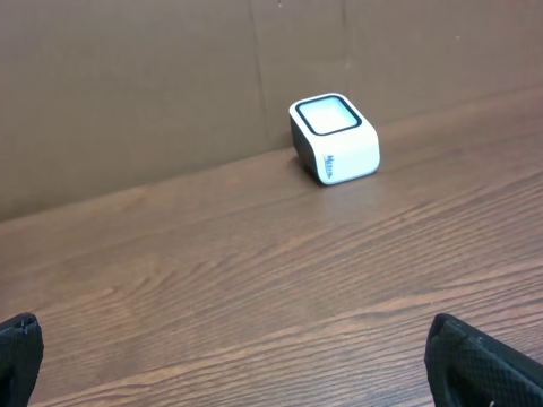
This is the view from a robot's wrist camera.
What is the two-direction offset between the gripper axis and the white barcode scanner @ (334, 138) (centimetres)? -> To center the white barcode scanner @ (334, 138) on the tool axis, the gripper moves 13.8 cm to the right and 6.1 cm down.
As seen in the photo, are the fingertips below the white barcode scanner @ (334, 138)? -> Yes.
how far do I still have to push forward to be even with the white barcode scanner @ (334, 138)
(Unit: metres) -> The white barcode scanner @ (334, 138) is 0.400 m ahead.
